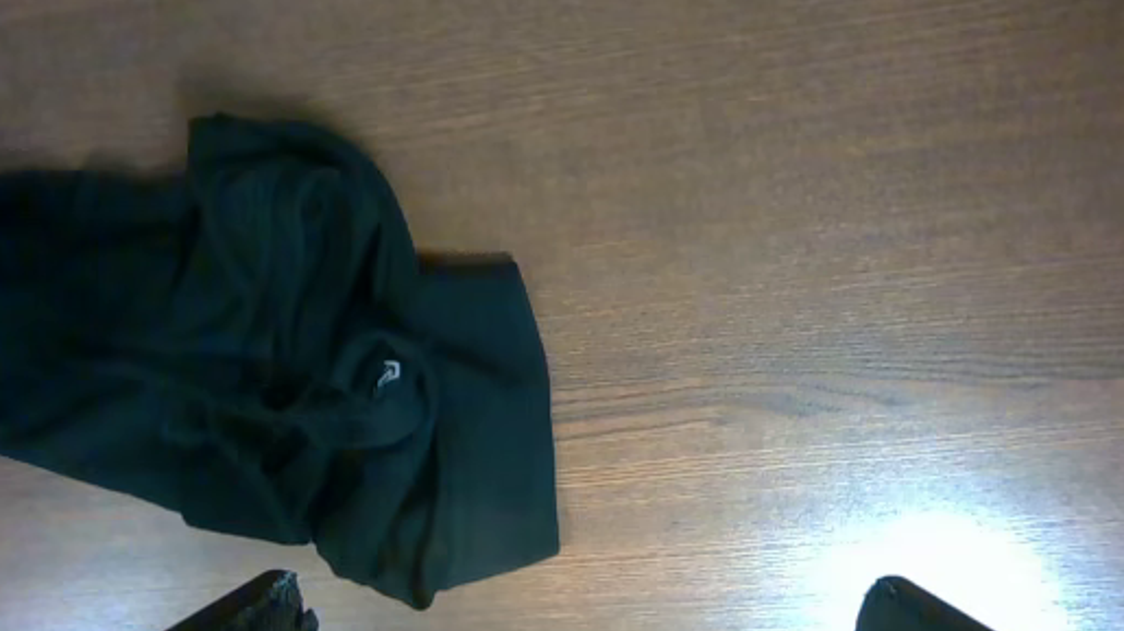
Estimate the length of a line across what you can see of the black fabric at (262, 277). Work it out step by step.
Actual size ~ 23.0 cm
Edge pixels: (180, 512), (315, 127)
Size in pixels = sqrt((315 - 180)**2 + (512 - 127)**2) = 408 px
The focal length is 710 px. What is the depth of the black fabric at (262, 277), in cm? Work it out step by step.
Distance from the camera = focal length * actual size / size in pixels = 710 * 23.0 / 408 = 40.0 cm
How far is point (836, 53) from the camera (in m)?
0.366
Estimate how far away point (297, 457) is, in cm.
38.4
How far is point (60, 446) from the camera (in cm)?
40.0
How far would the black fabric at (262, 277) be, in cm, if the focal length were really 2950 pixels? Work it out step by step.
Distance from the camera = focal length * actual size / size in pixels = 2950 * 23.0 / 408 = 166.3 cm
